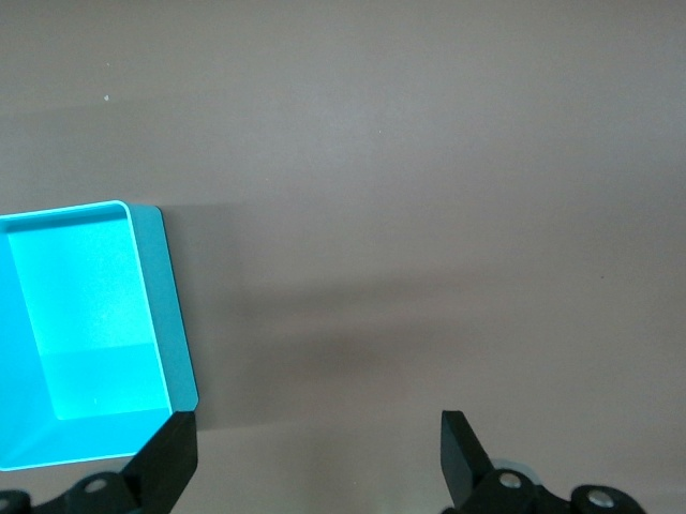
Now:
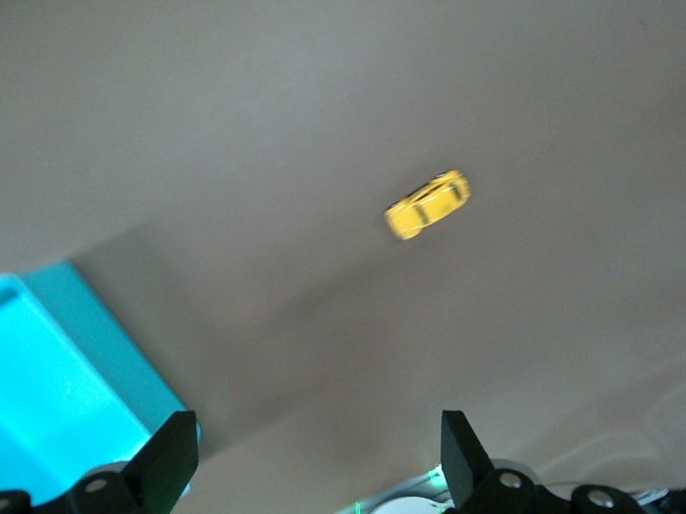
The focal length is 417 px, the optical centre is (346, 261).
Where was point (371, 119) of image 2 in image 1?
[461, 195]
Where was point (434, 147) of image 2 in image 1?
[503, 238]
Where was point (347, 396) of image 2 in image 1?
[340, 426]
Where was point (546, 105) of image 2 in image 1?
[607, 240]
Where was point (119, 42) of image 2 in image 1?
[288, 56]
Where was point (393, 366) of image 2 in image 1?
[392, 414]
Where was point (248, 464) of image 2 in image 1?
[223, 453]
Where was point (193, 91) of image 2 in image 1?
[328, 116]
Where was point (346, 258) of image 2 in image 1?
[392, 301]
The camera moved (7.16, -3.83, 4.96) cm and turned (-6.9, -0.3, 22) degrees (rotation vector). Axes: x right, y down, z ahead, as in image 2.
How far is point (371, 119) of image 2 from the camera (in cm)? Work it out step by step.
In image 1: (461, 195)
Lens distortion: small
Corrected for the turn = (461, 195) rotated by (6.9, 0.3, -22) degrees = (423, 103)
Disparity in x = 423 − 371 = 52 px
Pixels from centre = 423 − 346 = 77 px
Depth = (focal length × move right − pixels from centre × move ahead) / disparity = (417 × 7.16 − 77 × 4.96) / 52 = (2985.72 − 381.92) / 52 = 2603.8 / 52 = 50.1 cm
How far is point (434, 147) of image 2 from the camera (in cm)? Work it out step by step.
In image 1: (503, 238)
Lens distortion: small
Corrected for the turn = (503, 238) rotated by (6.9, 0.3, -22) degrees = (479, 129)
Disparity in x = 479 − 434 = 45 px
Pixels from centre = 479 − 346 = 133 px
Depth = (focal length × move right − pixels from centre × move ahead) / disparity = (417 × 7.16 − 133 × 4.96) / 45 = (2985.72 − 659.68) / 45 = 2326.04 / 45 = 51.7 cm
